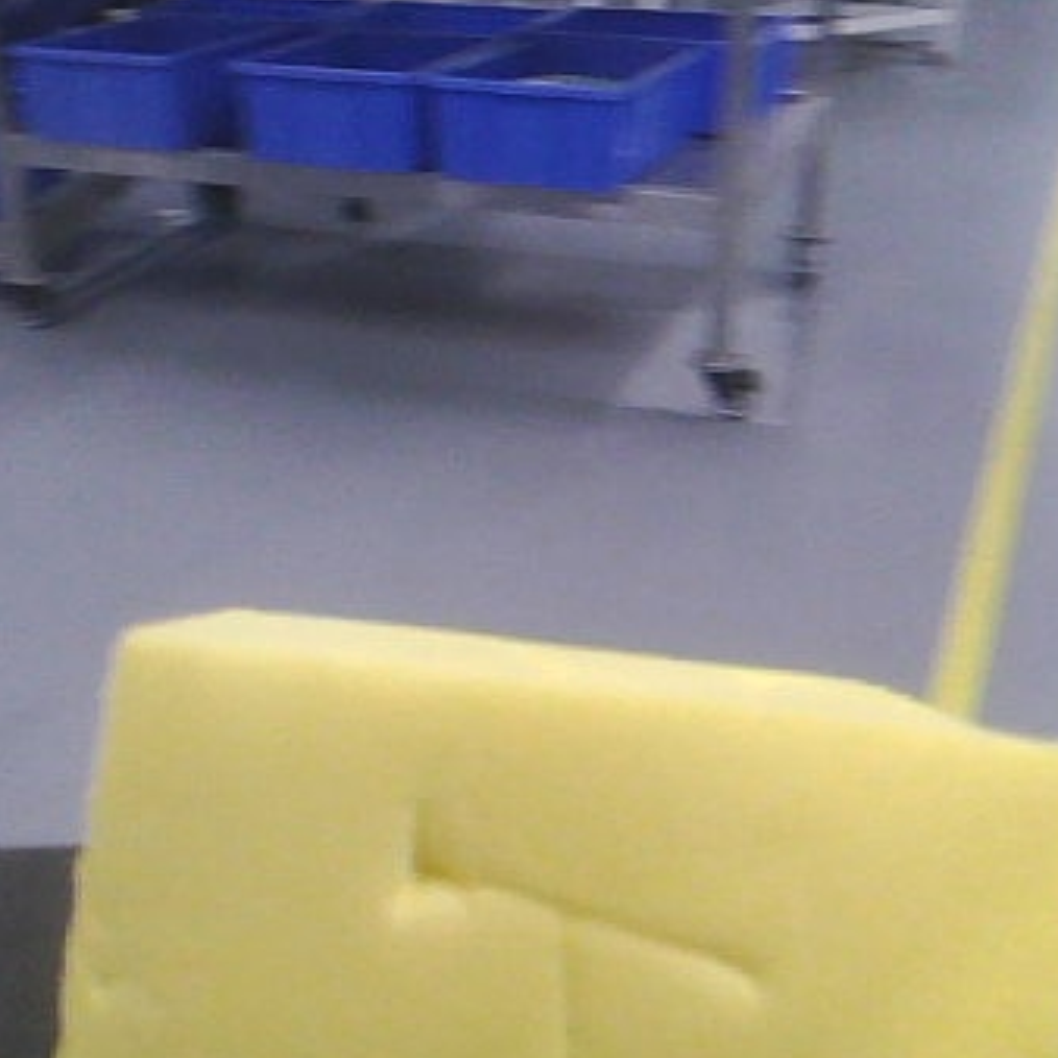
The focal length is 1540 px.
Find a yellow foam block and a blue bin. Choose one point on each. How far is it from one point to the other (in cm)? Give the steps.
Yellow foam block: pixel (524, 981), depth ≈ 8.3 cm
Blue bin: pixel (552, 111), depth ≈ 245.9 cm
Gap in the image plane ≈ 67.2 cm
Depth gap = 245.9 - 8.3 = 237.6 cm
Distance = √(gap in the image plane² + depth gap²) = √(67.2² + 237.6²) = 246.9 cm
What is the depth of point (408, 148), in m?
2.59
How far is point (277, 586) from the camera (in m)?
2.18
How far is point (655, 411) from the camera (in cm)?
265.9
